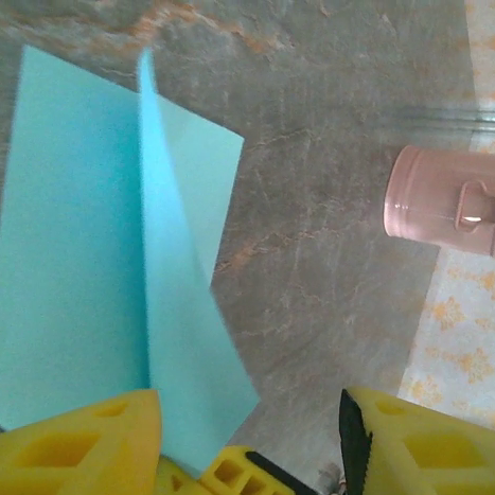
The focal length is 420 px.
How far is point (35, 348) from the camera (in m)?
0.132
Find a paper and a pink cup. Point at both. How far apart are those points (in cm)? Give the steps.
Paper: pixel (100, 276), depth ≈ 14.5 cm
Pink cup: pixel (460, 200), depth ≈ 34.7 cm
Offset in the image plane ≈ 23.6 cm
Depth offset = 34.7 - 14.5 = 20.2 cm
Total distance = sqrt(offset in the image plane^2 + depth offset^2) = sqrt(23.6^2 + 20.2^2) = 31.1 cm
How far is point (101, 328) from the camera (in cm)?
15.0
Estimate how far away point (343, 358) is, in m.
0.401
